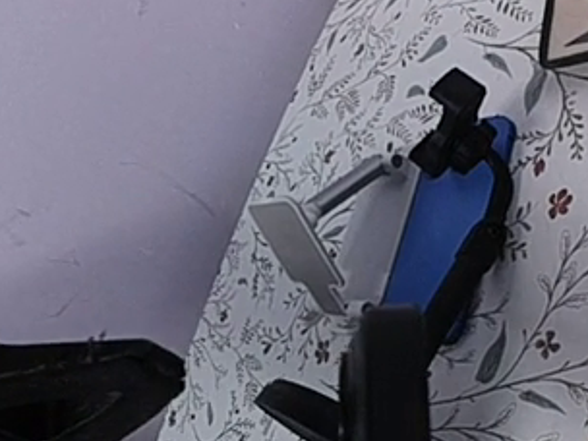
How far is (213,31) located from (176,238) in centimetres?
23.3

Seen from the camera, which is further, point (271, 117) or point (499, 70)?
point (271, 117)

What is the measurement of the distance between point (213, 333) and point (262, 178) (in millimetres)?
162

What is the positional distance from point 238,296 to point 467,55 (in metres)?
0.301

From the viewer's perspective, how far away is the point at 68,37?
0.653m

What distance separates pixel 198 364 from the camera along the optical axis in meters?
0.636

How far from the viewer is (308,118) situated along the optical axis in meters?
0.638

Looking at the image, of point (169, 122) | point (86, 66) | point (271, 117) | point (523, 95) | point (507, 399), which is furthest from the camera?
point (271, 117)

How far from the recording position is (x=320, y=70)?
0.661 metres

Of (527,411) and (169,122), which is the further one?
(169,122)

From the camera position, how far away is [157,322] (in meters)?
0.729

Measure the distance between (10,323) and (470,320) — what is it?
50.2 cm

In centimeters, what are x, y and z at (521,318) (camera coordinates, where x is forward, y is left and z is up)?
(32.7, -11.8, -5.0)

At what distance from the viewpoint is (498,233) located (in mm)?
351

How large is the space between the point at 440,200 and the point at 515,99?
81 millimetres

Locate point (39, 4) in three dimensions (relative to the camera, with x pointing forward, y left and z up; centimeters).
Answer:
(63.4, 26.7, 22.7)

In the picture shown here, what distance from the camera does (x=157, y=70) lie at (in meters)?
0.700

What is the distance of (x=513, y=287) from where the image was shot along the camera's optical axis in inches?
13.40

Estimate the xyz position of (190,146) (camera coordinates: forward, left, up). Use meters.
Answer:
(0.727, 0.115, 0.083)

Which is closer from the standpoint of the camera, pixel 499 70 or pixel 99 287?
pixel 499 70

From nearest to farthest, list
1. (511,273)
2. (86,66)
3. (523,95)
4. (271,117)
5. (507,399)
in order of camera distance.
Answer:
(507,399), (511,273), (523,95), (86,66), (271,117)

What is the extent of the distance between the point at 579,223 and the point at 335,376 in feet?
0.666

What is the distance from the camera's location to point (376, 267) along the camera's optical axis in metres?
0.442
